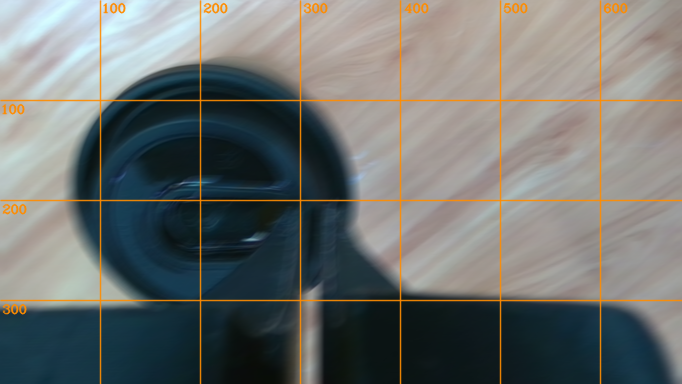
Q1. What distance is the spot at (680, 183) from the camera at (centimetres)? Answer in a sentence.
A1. The spot at (680, 183) lies at roughly 32.6 cm from the camera.

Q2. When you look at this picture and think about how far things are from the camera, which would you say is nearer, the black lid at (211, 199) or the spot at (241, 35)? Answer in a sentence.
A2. Of the black lid at (211, 199) and the spot at (241, 35), nearest the camera position is the black lid at (211, 199).

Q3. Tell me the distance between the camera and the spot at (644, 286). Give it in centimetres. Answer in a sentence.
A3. Seen from the camera, the spot at (644, 286) lies at a depth of 35.3 cm.

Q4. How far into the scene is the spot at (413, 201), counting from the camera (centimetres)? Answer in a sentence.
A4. The spot at (413, 201) sits 28.9 cm from the camera.

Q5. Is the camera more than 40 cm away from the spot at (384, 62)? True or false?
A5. False

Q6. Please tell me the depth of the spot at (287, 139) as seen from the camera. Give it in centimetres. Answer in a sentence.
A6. The estimated depth of the spot at (287, 139) from the camera is 14.2 cm.

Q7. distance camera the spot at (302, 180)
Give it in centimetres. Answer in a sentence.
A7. Along the camera's viewing axis, the spot at (302, 180) is 14.1 cm out.

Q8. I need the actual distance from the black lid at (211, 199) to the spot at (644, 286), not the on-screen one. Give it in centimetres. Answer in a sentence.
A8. distance from the black lid at (211, 199) to the spot at (644, 286) is roughly 32.7 cm

